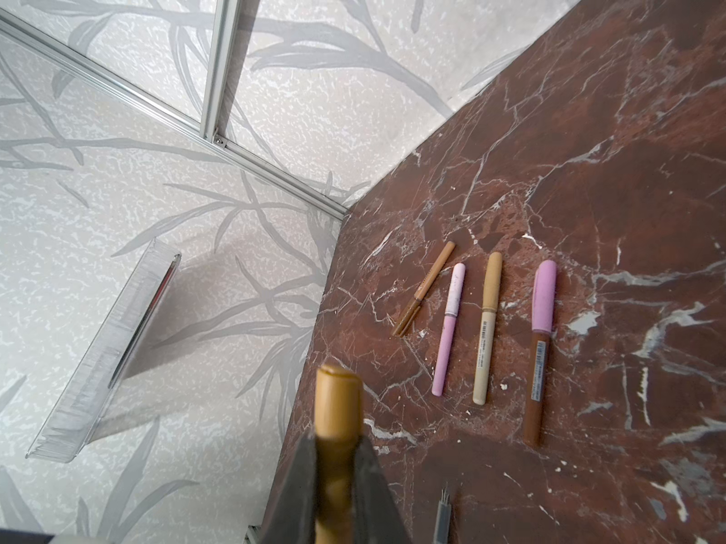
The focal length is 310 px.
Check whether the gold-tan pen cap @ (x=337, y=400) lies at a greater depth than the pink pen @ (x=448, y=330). No
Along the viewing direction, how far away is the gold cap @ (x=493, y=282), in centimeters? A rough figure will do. 32 centimeters
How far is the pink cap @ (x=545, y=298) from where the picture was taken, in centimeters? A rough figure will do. 27 centimeters
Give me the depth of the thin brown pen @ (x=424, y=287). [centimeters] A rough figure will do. 41 centimeters
